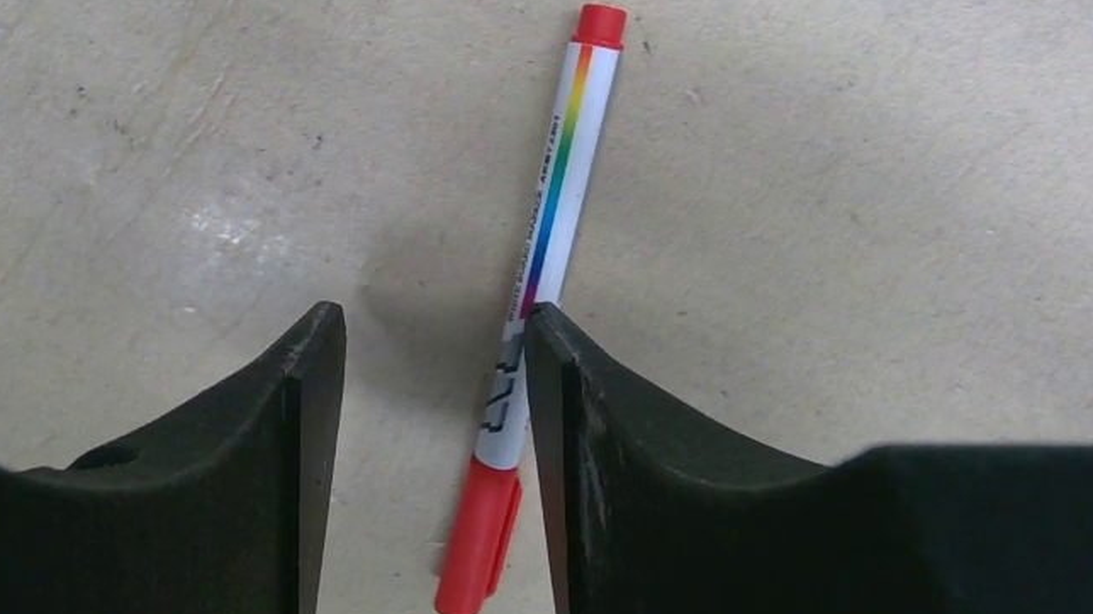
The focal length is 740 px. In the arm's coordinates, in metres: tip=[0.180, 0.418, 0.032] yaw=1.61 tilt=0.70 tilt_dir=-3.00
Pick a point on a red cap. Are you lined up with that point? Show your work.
Red cap: pixel (476, 552)
Spot straight below the gripper: (441, 346)
Offset right in the image ~ 0.008 m
Offset up in the image ~ -0.048 m
Image right, in the arm's axes = (cos(yaw), sin(yaw)) = (cos(1.61), sin(1.61)) = (-0.039, 0.999)
Image up, in the arm's axes = (-sin(yaw), cos(yaw)) = (-0.999, -0.039)
Move = offset right * image right + offset up * image up = 0.008 * (-0.039, 0.999) + (-0.048) * (-0.999, -0.039) = (0.048, 0.010) m
Target = tip + move = (0.180, 0.418) + (0.048, 0.010) = (0.228, 0.428) m
Distance to move = sqrt(0.048**2 + 0.010**2) = 0.049 m
Lined up (within 0.02 m)? 0.049 >= 0.02, so no
